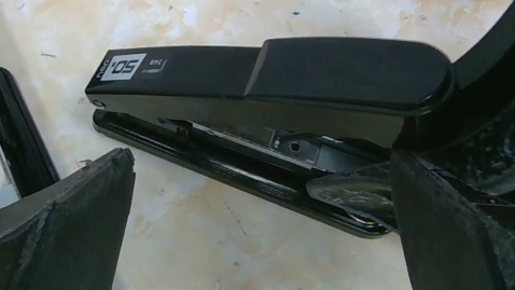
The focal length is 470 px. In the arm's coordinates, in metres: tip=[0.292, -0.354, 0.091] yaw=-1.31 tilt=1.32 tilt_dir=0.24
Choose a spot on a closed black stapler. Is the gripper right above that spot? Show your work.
Closed black stapler: pixel (270, 82)
Spot straight below the gripper: (242, 213)
Error right in the image ≈ 0.002 m
Error up in the image ≈ 0.022 m
Image right, in the arm's axes = (cos(yaw), sin(yaw)) = (cos(-1.31), sin(-1.31)) = (0.258, -0.966)
Image up, in the arm's axes = (-sin(yaw), cos(yaw)) = (0.966, 0.258)
Move = error right · image right + error up · image up = 0.002 · (0.258, -0.966) + 0.022 · (0.966, 0.258) = (0.022, 0.004) m
Target = tip + move = (0.292, -0.354) + (0.022, 0.004) = (0.314, -0.350) m
Length of the move = √(0.022² + 0.004²) = 0.022 m
Lined up (within 0.02 m)? 0.022 ≥ 0.02, so no
